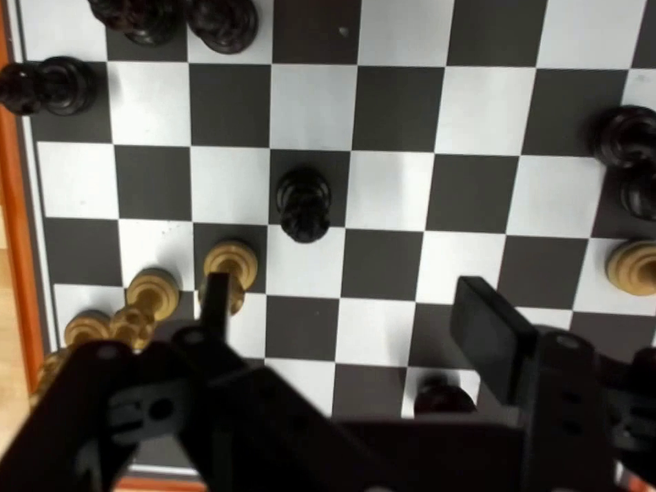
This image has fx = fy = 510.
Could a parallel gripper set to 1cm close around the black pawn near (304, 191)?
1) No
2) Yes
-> 1) No
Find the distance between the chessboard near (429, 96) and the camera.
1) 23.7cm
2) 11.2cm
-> 1) 23.7cm
